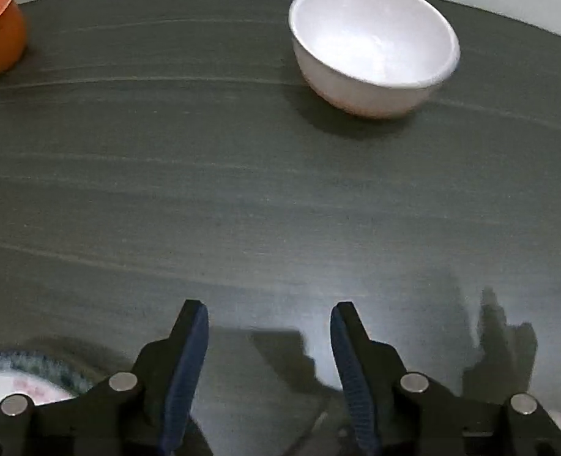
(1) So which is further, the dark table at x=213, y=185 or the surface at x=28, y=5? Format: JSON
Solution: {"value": "surface at x=28, y=5"}
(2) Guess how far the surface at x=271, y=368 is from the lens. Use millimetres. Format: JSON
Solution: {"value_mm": 224}
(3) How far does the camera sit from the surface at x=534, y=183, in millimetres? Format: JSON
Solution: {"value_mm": 259}
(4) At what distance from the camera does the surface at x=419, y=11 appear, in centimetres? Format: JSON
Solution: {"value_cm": 23.4}
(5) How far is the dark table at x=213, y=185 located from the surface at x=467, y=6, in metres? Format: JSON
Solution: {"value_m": 0.324}
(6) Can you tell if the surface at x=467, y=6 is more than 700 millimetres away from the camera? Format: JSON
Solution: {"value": false}
